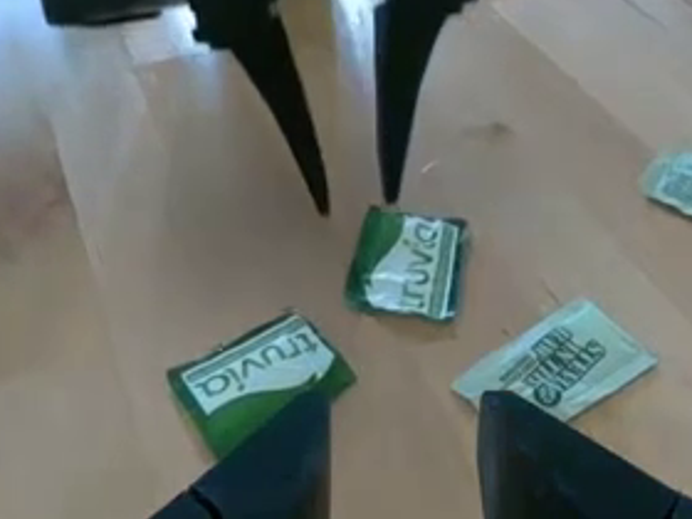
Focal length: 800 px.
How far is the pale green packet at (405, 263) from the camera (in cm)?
29.9
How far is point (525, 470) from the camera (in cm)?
8.4
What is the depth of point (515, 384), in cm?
26.0
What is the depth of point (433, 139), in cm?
35.2
